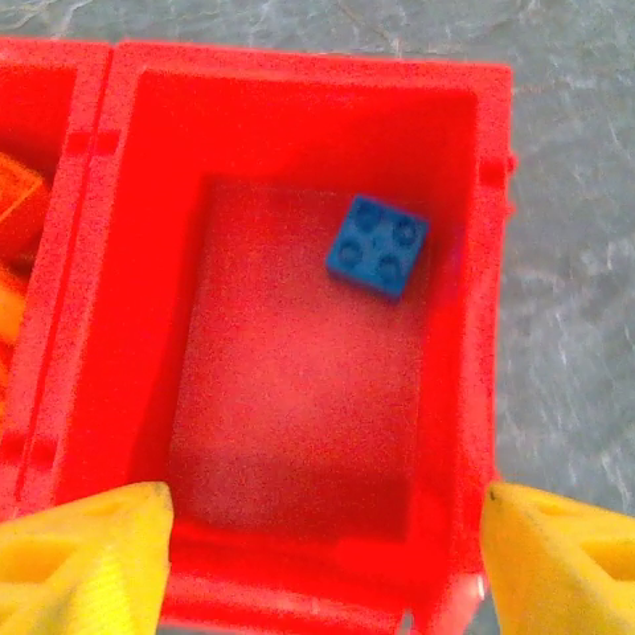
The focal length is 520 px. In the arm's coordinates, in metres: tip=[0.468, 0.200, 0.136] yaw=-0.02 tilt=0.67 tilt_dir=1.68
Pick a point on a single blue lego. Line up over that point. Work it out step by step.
Single blue lego: pixel (377, 245)
Going straight down, the gripper lands at: (355, 461)
Error right in the picture ≈ 0.009 m
Error up in the picture ≈ 0.082 m
Picture right, in the arm's axes = (cos(yaw), sin(yaw)) = (cos(-0.02), sin(-0.02)) = (1.000, -0.020)
Picture up, in the arm's axes = (-sin(yaw), cos(yaw)) = (0.020, 1.000)
Move = error right * picture right + error up * picture up = 0.009 * (1.000, -0.020) + 0.082 * (0.020, 1.000) = (0.011, 0.082) m
Target = tip + move = (0.468, 0.200) + (0.011, 0.082) = (0.479, 0.282) m
Distance to move = sqrt(0.011^2 + 0.082^2) = 0.083 m
Lined up before the move (within 0.02 m)? 0.083 >= 0.02, so no
